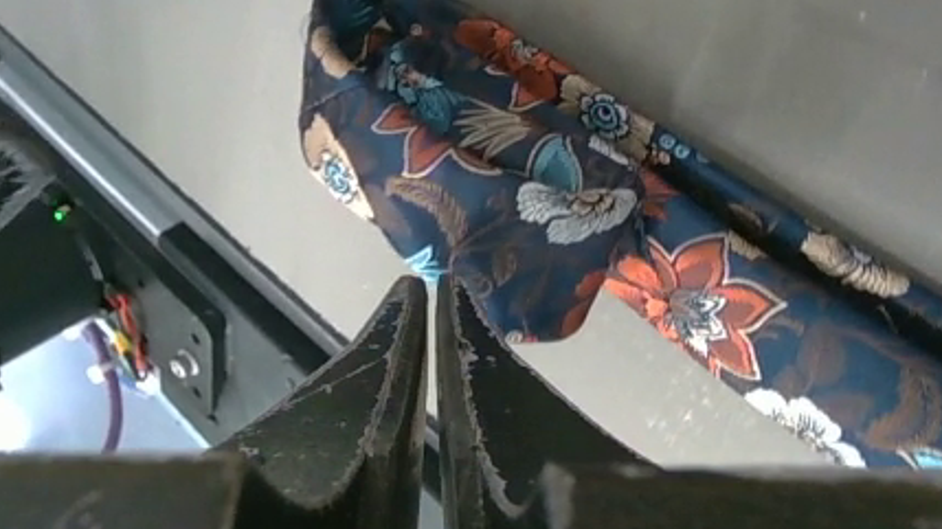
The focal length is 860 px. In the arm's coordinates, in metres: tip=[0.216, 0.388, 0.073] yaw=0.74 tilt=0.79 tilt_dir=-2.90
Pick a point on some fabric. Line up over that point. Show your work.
Fabric: at (503, 172)
Where the gripper would land: (460, 270)
Offset right in the picture ≈ 0.002 m
Offset up in the picture ≈ 0.018 m
Picture right, in the arm's axes = (cos(yaw), sin(yaw)) = (cos(0.74), sin(0.74)) = (0.738, 0.674)
Picture up, in the arm's axes = (-sin(yaw), cos(yaw)) = (-0.674, 0.738)
Move = offset right × picture right + offset up × picture up = 0.002 × (0.738, 0.674) + 0.018 × (-0.674, 0.738) = (-0.011, 0.015) m
Goal = tip + move = (0.216, 0.388) + (-0.011, 0.015) = (0.205, 0.403) m
Distance to move = √((-0.011)² + 0.015²) = 0.019 m
Lined up before the move (within 0.02 m)? 0.019 < 0.02, so yes
